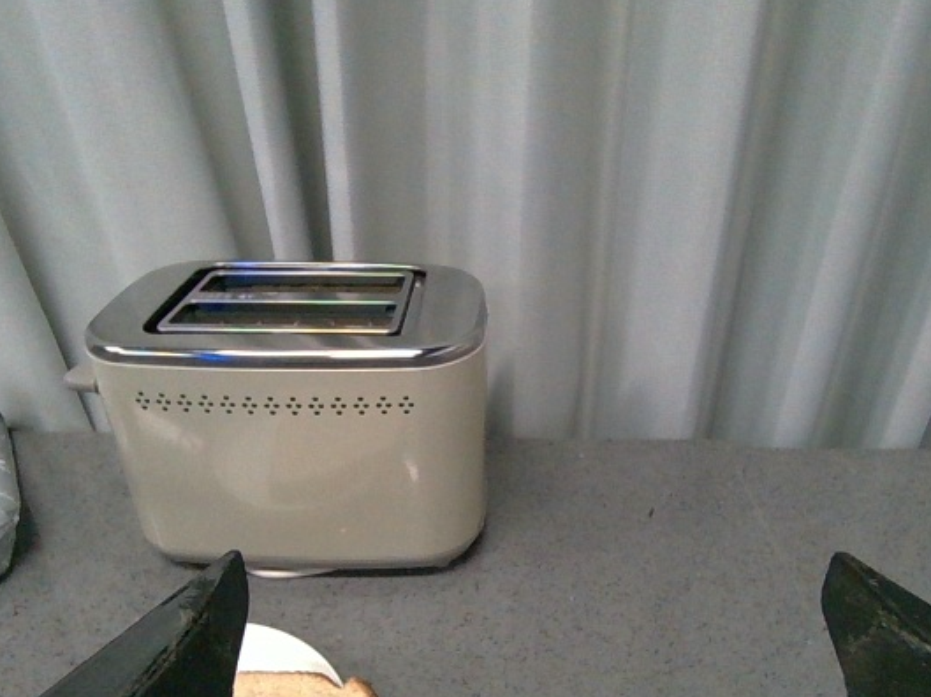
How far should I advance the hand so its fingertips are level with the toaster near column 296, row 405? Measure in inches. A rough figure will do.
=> Roughly 11 inches.
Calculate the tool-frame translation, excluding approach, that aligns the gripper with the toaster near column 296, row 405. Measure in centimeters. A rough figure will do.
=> Go 11 centimeters left and 13 centimeters down.
